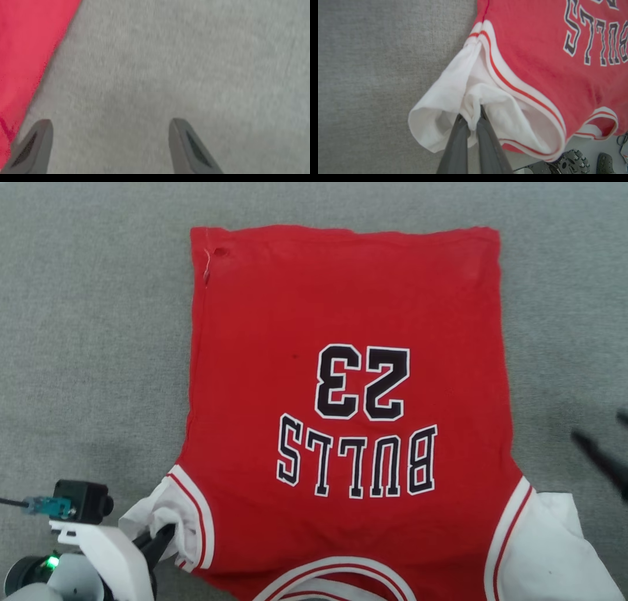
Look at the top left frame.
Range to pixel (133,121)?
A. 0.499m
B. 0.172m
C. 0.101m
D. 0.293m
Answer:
B
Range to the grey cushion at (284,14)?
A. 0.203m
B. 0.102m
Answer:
A
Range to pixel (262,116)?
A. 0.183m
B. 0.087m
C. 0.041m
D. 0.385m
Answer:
A
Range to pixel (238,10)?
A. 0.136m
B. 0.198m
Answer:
B
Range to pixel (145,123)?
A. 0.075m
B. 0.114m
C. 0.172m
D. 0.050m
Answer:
C
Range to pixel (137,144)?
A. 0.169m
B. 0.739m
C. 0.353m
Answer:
A
